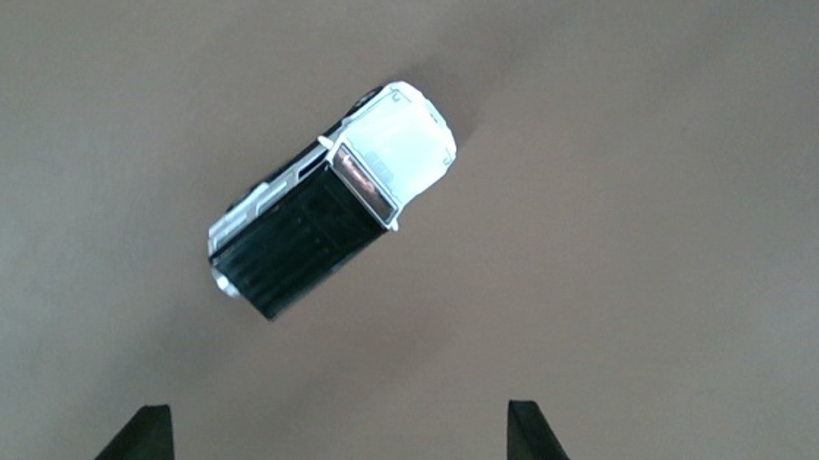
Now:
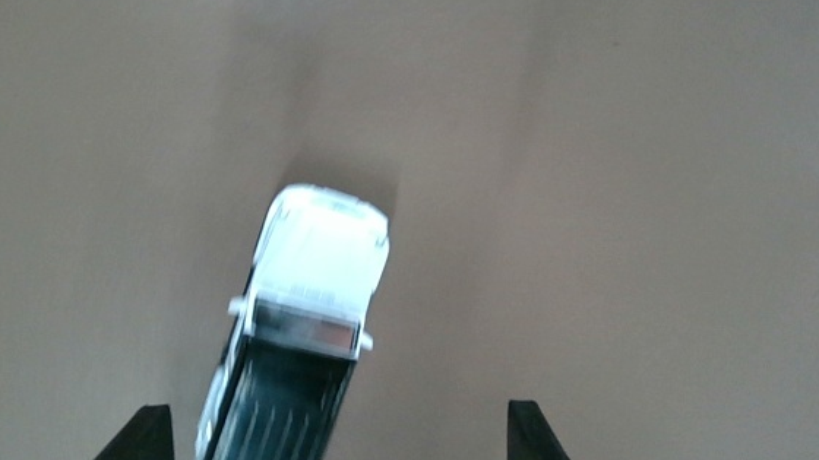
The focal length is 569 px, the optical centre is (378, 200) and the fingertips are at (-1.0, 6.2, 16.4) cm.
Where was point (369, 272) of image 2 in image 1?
[426, 176]
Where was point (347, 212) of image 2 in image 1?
[437, 125]
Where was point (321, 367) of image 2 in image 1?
[360, 219]
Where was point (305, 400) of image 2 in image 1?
[334, 235]
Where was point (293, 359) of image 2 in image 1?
[346, 201]
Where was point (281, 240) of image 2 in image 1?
[382, 114]
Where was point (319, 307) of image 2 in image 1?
[378, 179]
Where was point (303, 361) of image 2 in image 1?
[351, 207]
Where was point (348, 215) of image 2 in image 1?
[437, 127]
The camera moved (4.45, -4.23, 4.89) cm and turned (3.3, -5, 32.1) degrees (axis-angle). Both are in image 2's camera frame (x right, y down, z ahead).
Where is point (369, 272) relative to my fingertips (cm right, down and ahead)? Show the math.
Match in image 1: (426, 176)
Lens distortion: small
Corrected for the turn = (426, 176) rotated by (-3.3, 5, -32.1) degrees = (462, 171)
Parallax in y = 171 - 272 = -101 px
Pixels from centre = 171 - 200 = -29 px
Depth = (focal length × move down - pixels from centre × move ahead) / parallax = (569 × (-4.23) - (-29) × 4.89) / (-101) = (-2406.87 - (-141.81)) / (-101) = -2265.06 / (-101) = 22.4 cm
Right of the camera = (x - centre x) × depth / focal length = (369 - 378) × 22.4 / 569 = -0.4 cm
Down from the camera = (y - centre y) × depth / focal length = (272 - 200) × 22.4 / 569 = 2.8 cm
From the fingertips = (right, down, depth) - fingertips = (-0.4, 2.8, 22.4) - (-1.0, 6.2, 16.4) = (0.6, -3.4, 6.0) cm
Between the fingers? no
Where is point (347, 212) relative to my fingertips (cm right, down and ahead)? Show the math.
Match in image 1: (437, 125)
Lens distortion: small
Corrected for the turn = (437, 125) rotated by (-3.3, 5, -32.1) degrees = (444, 122)
Parallax in x = 444 - 347 = 97 px
Pixels from centre = 444 - 378 = 66 px
Depth = (focal length × move right - pixels from centre × move ahead) / parallax = (569 × 4.45 - 66 × 4.89) / 97 = (2532.05 - 322.74) / 97 = 2209.31 / 97 = 22.8 cm
Right of the camera = (x - centre x) × depth / focal length = (347 - 378) × 22.8 / 569 = -1.2 cm
Down from the camera = (y - centre y) × depth / focal length = (212 - 200) × 22.8 / 569 = 0.5 cm
From the fingertips = (right, down, depth) - fingertips = (-1.2, 0.5, 22.8) - (-1.0, 6.2, 16.4) = (-0.2, -5.7, 6.4) cm
Between the fingers? no
